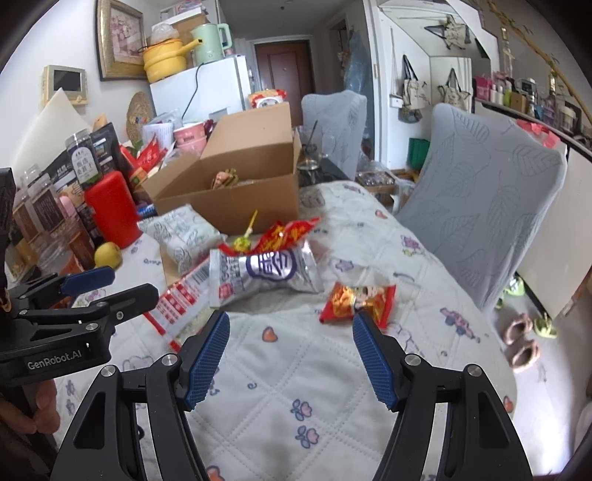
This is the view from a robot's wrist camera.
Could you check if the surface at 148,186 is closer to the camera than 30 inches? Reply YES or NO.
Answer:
YES
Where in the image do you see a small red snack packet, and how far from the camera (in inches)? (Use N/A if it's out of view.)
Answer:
357,299, 7.9 inches
